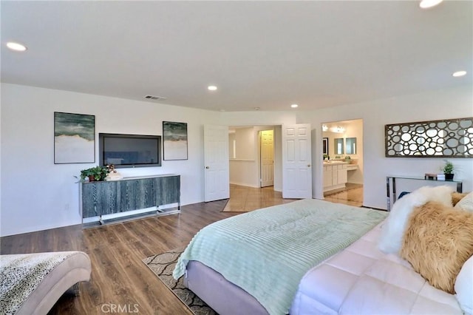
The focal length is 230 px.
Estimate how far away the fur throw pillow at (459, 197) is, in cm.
178.9
